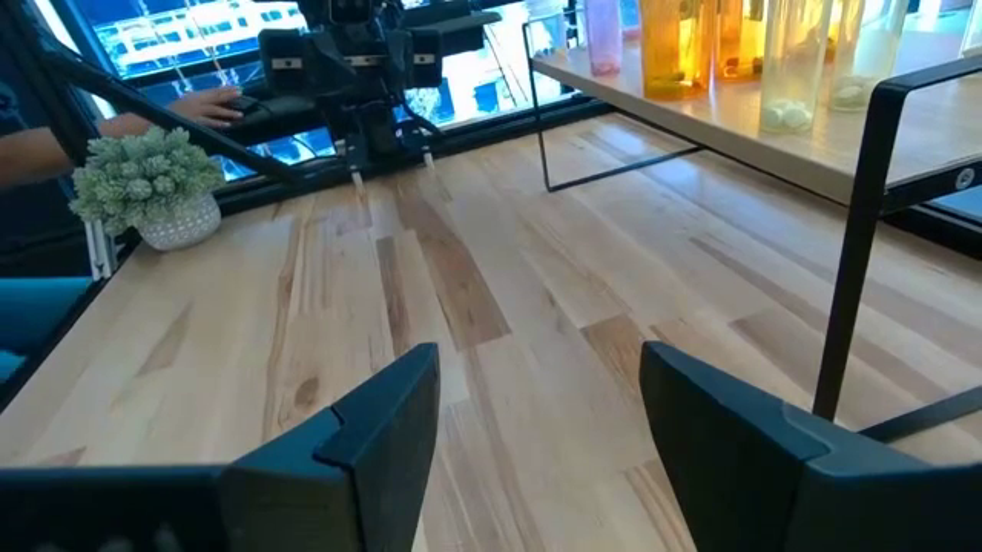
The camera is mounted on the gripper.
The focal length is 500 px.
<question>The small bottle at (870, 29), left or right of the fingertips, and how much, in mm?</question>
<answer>171 to the right</answer>
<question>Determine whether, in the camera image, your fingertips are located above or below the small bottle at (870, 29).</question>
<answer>below</answer>
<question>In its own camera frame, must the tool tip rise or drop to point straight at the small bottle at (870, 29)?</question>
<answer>up</answer>
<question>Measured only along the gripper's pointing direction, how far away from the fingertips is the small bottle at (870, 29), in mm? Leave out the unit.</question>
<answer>173</answer>
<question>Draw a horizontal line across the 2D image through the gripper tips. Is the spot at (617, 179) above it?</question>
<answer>yes</answer>
